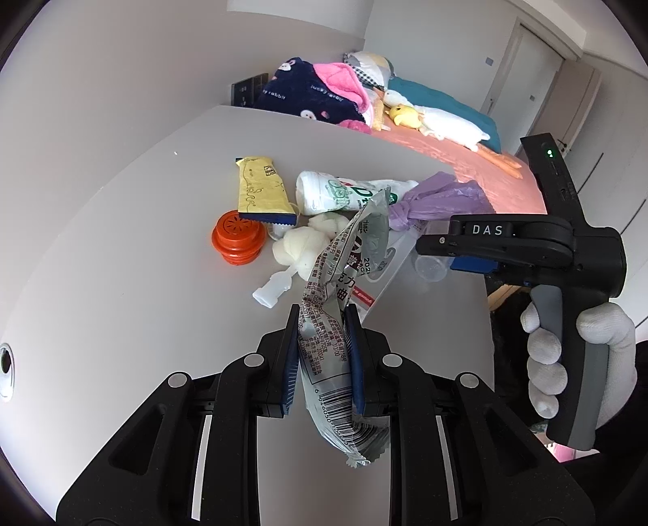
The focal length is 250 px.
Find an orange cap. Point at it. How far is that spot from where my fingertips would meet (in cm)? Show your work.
Where the fingertips would meet: at (324, 323), depth ≈ 13.1 cm
Orange cap: at (237, 238), depth ≈ 17.7 cm
Ahead = object depth − fingertip depth = 17.7 − 13.1 = 4.6 cm
Right of the fingertips ≈ -6.4 cm
Down from the fingertips ≈ -4.9 cm
Total distance = √(ahead² + right² + down²) = √(4.6² + (-6.4)² + (-4.9)²) = 9.3 cm
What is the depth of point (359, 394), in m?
0.070
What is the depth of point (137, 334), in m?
0.143
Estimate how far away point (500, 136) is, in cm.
306.3
